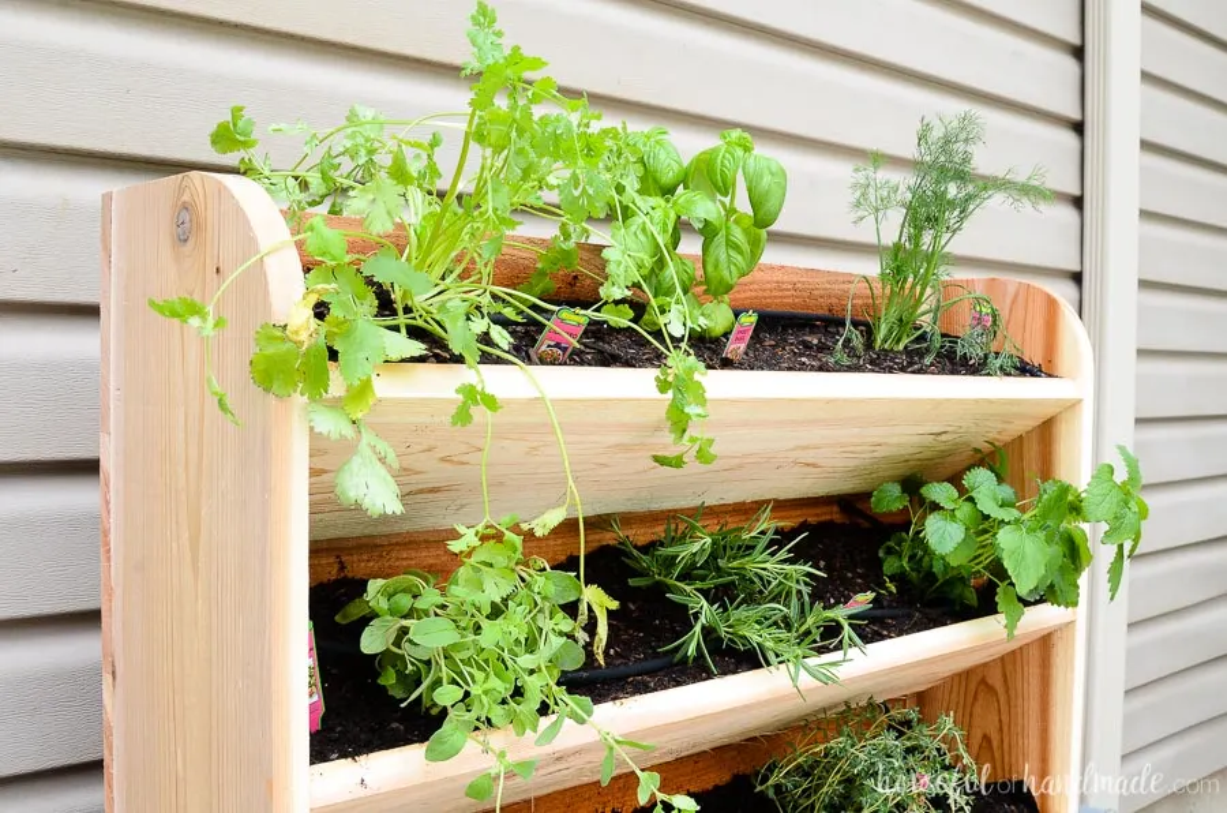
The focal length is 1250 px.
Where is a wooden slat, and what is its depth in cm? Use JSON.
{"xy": [731, 404], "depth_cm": 93.9}
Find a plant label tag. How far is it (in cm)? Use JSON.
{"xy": [314, 681], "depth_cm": 82.5}
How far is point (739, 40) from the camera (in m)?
1.385
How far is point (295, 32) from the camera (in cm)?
107.0
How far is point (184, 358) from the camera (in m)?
0.816
